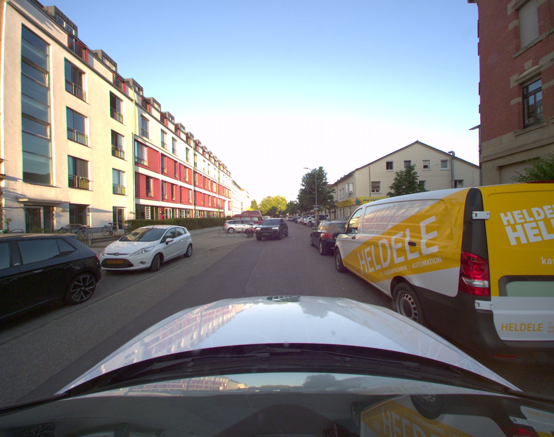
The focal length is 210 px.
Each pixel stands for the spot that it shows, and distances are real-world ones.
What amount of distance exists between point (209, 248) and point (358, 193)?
2379 centimetres

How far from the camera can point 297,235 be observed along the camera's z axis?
17800 millimetres

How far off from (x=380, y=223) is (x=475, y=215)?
1.59 metres

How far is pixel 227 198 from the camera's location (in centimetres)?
6079

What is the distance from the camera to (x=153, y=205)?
25461 mm

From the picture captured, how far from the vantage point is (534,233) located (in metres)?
1.90

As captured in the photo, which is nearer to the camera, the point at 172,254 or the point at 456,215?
the point at 456,215

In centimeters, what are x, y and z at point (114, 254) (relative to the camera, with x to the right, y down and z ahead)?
(-500, 111, 621)

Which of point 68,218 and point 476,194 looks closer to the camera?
point 476,194

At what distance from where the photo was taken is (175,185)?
30.8 meters

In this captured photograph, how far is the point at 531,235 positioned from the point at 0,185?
805 inches

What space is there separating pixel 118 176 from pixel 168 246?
1778 centimetres

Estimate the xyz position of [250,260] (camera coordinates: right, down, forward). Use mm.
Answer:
(-1134, 1582, 7777)

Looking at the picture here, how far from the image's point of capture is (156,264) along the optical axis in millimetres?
6799

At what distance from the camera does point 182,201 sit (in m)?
32.7

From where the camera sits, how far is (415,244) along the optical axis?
2.51 meters

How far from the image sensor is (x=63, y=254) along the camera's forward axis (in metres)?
4.07

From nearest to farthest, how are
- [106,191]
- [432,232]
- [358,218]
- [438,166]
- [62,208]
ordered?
[432,232]
[358,218]
[62,208]
[106,191]
[438,166]

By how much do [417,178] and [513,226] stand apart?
2753cm

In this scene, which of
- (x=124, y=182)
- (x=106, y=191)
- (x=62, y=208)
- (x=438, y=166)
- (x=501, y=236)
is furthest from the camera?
(x=438, y=166)

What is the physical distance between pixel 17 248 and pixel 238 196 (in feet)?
254

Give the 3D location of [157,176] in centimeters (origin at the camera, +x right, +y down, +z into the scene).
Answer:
(-1569, -507, 2643)
